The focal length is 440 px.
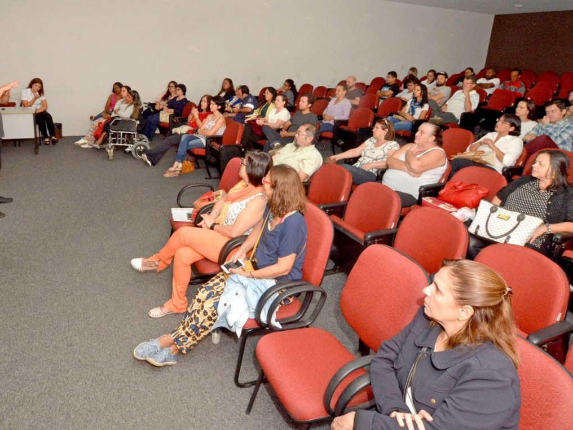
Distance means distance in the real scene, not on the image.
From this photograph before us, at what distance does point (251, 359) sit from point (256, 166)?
1278 millimetres

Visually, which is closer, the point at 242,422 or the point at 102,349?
the point at 242,422

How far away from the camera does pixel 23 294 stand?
10.2 ft

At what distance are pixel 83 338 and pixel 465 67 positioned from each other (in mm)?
12223

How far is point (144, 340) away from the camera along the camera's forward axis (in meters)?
2.69

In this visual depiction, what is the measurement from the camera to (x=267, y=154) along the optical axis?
3116 millimetres

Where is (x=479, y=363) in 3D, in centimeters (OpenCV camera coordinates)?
(59, 45, 134)

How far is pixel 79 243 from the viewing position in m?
3.91

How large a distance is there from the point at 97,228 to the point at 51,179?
6.41 feet

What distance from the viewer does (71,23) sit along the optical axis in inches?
312

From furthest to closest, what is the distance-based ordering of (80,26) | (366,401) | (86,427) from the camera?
(80,26)
(86,427)
(366,401)

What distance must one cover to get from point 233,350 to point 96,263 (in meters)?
1.59

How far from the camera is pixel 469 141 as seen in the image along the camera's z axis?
488 centimetres

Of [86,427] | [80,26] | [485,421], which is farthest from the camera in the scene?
[80,26]

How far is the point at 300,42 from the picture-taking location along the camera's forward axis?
993 cm

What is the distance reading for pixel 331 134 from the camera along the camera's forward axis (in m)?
6.85

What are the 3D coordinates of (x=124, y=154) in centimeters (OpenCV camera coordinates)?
(-264, -99, 723)

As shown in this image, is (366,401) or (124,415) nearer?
(366,401)

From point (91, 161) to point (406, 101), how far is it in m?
5.57

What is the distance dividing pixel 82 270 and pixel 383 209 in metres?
2.36

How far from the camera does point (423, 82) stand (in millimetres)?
10081

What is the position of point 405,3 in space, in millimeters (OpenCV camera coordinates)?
(2949, -5218, 10850)

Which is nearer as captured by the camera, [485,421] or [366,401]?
[485,421]
